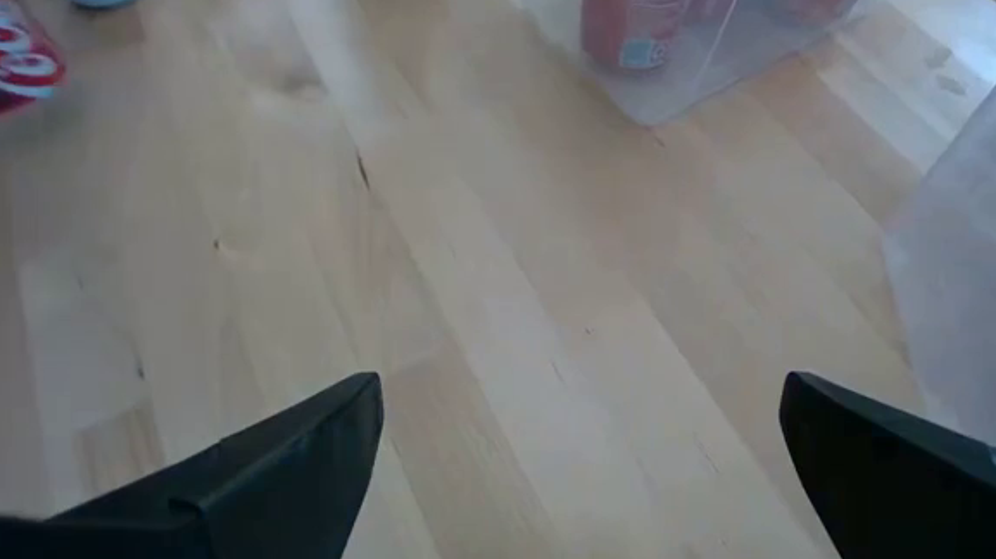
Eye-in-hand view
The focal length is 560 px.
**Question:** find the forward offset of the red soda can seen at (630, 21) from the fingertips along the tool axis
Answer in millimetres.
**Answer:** Around 259 millimetres to go.

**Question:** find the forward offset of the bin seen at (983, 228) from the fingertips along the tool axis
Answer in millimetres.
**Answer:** Around 198 millimetres to go.

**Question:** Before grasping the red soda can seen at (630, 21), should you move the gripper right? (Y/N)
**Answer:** Y

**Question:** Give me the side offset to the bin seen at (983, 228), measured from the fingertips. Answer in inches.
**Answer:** 8.9 inches to the right to line up with the bin seen at (983, 228).

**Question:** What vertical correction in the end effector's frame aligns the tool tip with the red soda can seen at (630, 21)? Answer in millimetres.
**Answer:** The gripper's vertical error to the red soda can seen at (630, 21), expressed in its own frame, is 97 millimetres up.

